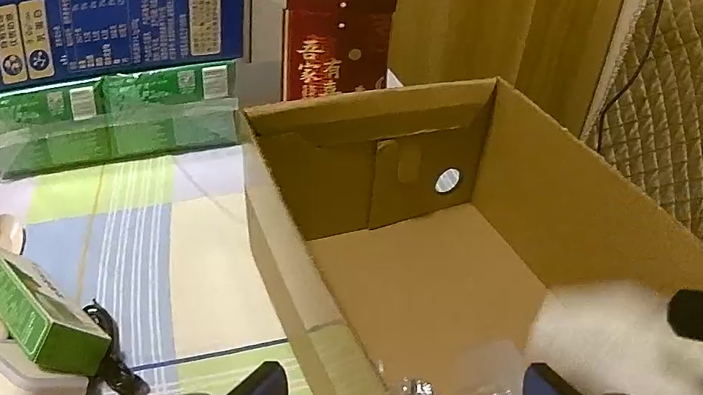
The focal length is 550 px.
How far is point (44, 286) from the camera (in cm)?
31.5
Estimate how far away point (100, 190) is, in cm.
45.7
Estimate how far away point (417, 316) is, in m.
0.40
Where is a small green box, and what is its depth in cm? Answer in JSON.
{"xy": [38, 309], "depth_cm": 27.5}
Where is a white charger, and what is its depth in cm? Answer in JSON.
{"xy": [27, 382], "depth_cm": 25.1}
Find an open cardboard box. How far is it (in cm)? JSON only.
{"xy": [595, 207], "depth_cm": 36.7}
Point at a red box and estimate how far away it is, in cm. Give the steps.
Pixel: (339, 45)
Edges: (283, 44), (389, 45)
Size in pixels = √((389 - 283)² + (45 - 44)²) = 106 px
Actual size ≈ 9.9 cm
Depth = focal length · actual size / size in pixels = 550 · 9.9 / 106 = 51.4 cm
